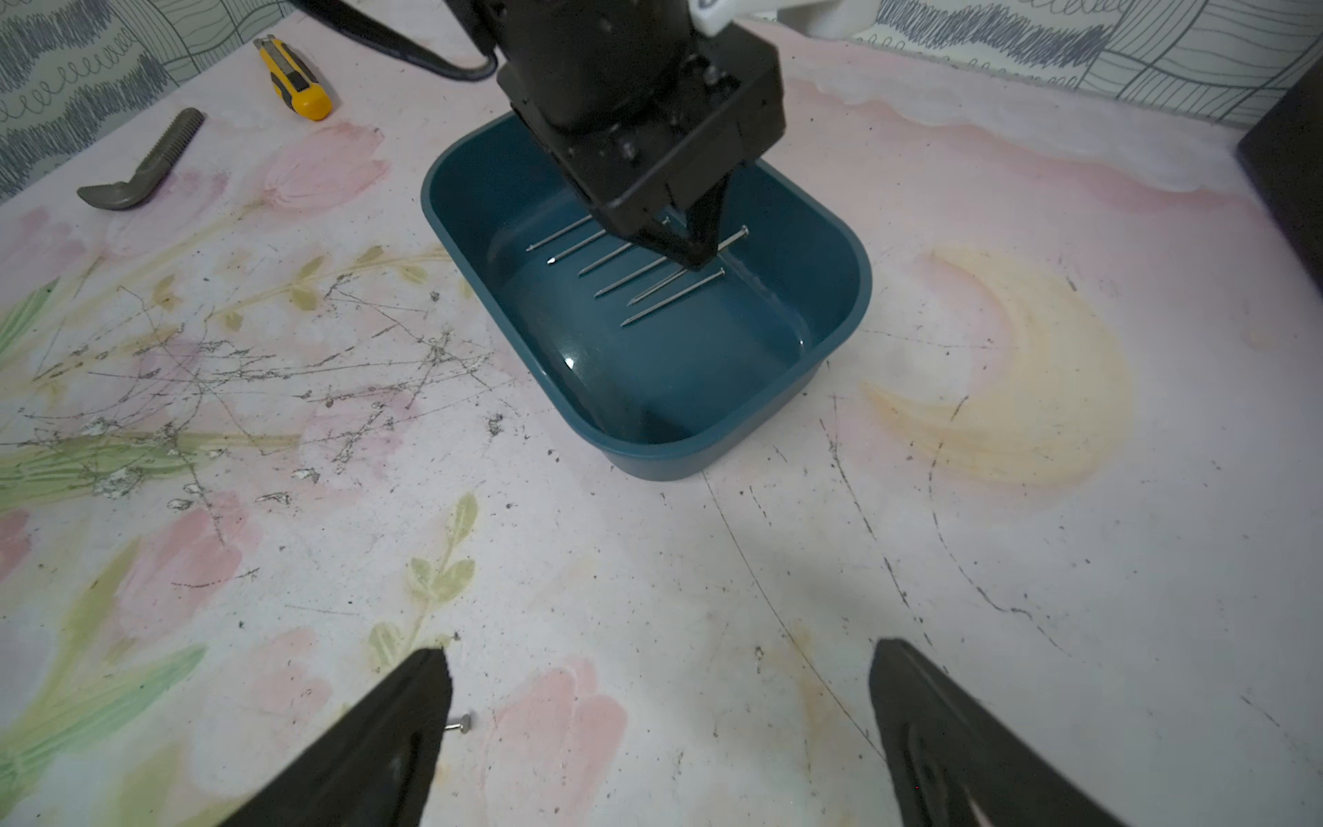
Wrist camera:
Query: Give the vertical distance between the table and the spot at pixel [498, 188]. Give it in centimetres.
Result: 3.3
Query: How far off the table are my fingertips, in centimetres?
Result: 13.1
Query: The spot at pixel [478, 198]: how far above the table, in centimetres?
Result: 3.6
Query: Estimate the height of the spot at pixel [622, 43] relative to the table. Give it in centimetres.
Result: 17.0
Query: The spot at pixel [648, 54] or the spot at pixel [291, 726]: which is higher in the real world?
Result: spot at pixel [648, 54]
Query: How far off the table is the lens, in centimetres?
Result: 23.8
